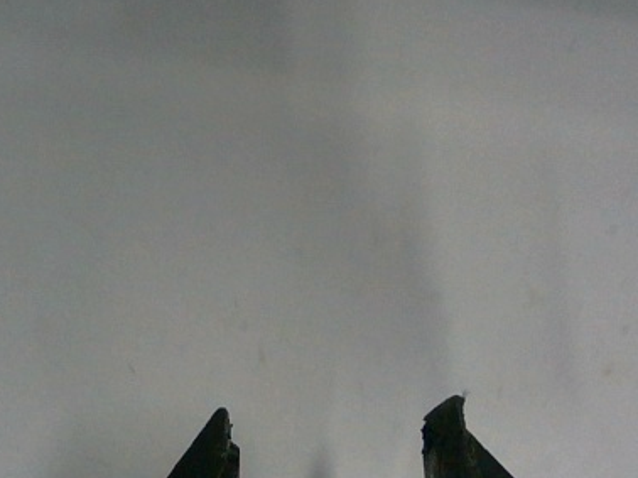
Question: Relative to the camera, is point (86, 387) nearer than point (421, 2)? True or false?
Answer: True

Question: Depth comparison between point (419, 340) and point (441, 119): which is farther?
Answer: Point (441, 119)

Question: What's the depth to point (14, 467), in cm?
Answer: 14.5 cm

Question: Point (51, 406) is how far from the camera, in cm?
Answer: 15.0 cm

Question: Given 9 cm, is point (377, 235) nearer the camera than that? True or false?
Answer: False

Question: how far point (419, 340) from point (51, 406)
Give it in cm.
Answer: 9.0 cm

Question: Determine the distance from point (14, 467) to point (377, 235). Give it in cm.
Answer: 10.4 cm

